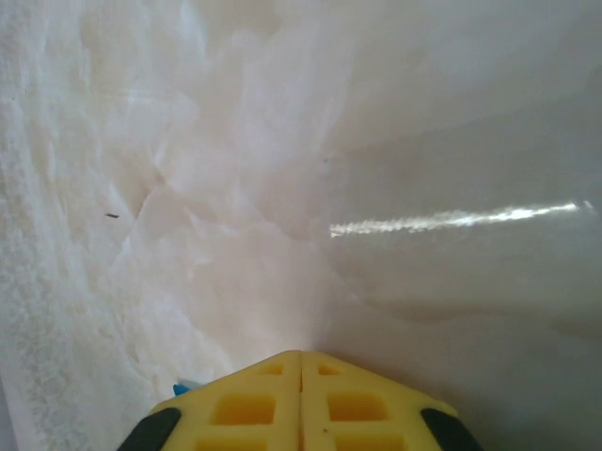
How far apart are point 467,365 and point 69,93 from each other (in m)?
0.197

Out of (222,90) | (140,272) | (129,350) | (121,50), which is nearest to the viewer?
(222,90)

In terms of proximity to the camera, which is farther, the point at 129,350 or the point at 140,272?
the point at 129,350

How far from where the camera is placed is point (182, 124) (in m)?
0.116

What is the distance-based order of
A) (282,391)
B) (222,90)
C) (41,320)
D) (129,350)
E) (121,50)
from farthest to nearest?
(41,320)
(129,350)
(121,50)
(222,90)
(282,391)

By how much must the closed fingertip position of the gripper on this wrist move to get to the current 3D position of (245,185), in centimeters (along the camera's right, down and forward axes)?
(-1.6, -4.7, 0.8)

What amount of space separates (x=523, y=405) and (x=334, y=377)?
3.4 centimetres

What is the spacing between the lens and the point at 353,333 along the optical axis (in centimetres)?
8.6

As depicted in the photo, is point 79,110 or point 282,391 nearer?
point 282,391

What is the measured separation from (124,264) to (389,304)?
130 mm

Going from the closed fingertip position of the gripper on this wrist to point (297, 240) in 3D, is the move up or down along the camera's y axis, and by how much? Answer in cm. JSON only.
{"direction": "up", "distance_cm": 3.3}

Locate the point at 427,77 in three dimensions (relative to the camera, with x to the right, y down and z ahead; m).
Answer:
(0.022, -0.027, 0.065)

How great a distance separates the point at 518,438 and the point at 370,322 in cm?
3.3

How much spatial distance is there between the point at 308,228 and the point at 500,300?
0.142 ft

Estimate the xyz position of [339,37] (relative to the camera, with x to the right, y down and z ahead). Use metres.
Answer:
(0.008, -0.039, 0.075)

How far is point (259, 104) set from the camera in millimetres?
92

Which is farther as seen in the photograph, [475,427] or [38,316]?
[38,316]

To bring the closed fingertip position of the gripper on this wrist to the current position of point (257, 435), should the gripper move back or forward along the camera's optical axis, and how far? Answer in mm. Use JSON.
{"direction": "back", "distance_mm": 36}

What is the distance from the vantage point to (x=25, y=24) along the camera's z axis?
0.196 metres

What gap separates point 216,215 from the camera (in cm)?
11.2

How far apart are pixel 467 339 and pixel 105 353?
200 mm

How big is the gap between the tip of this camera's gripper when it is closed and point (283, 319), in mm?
14

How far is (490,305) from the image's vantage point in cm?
6.4

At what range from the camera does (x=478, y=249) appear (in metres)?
0.064

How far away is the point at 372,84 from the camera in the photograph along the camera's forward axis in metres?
0.072

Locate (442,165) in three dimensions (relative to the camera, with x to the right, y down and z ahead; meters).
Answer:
(0.025, -0.011, 0.066)

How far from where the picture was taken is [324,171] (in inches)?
3.27
